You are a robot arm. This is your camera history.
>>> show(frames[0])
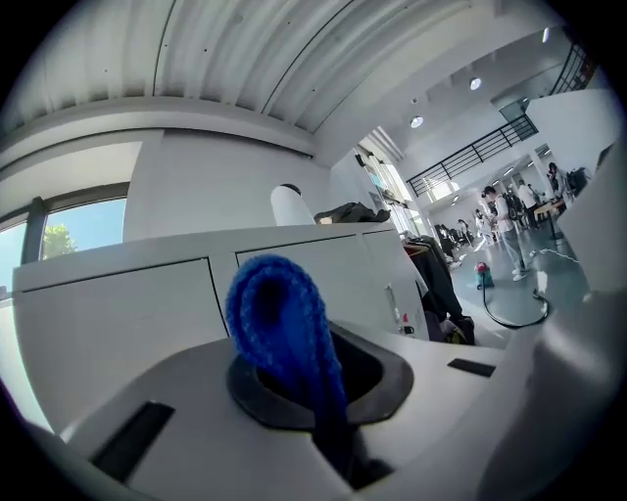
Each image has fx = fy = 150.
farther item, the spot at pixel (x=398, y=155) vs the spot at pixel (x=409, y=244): The spot at pixel (x=398, y=155)
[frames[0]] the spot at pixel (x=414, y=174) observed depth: 4.85 m
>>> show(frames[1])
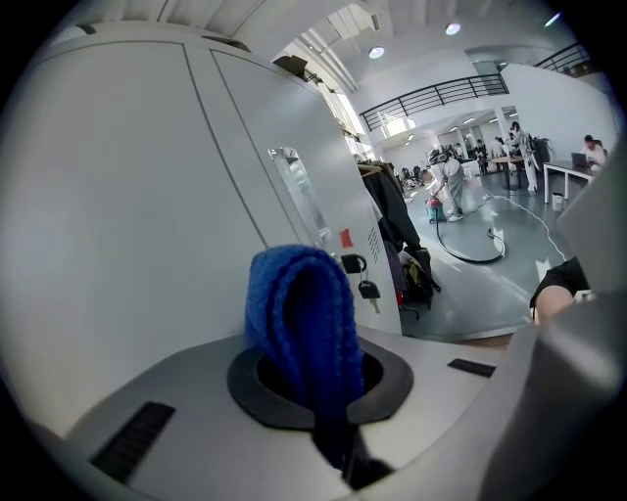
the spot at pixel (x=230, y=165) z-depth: 0.09 m
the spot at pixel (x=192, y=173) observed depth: 0.07 m
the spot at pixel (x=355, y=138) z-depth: 3.64 m
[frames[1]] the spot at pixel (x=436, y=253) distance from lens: 1.77 m
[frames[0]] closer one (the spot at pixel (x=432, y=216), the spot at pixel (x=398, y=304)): The spot at pixel (x=398, y=304)
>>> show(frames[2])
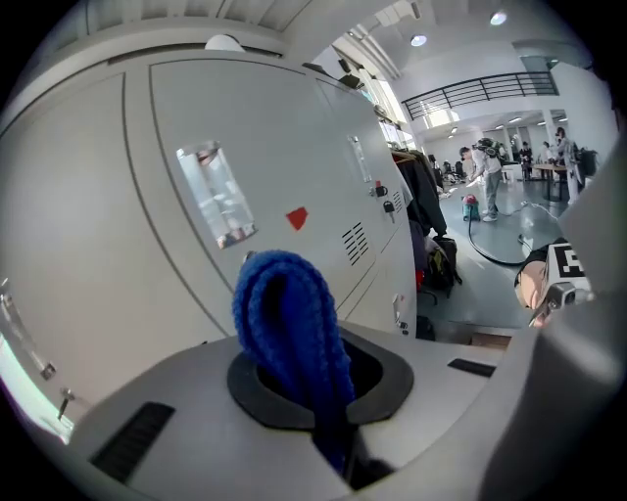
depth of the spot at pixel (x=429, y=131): 3.64 m
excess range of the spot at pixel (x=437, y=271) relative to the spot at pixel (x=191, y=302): 1.10 m
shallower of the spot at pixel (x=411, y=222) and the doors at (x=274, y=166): The doors at (x=274, y=166)
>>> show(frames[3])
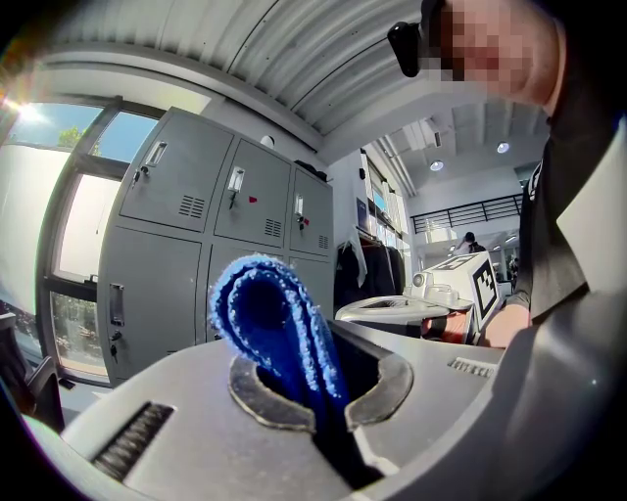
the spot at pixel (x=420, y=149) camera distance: 3.88 m
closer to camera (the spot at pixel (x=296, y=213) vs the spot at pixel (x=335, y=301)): The spot at pixel (x=296, y=213)
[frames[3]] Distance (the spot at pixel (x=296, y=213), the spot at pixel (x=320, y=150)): 1.30 m
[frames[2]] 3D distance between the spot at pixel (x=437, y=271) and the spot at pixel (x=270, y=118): 1.70 m
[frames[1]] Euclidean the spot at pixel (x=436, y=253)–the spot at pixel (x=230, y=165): 2.49 m
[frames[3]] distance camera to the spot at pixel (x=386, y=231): 3.84 m
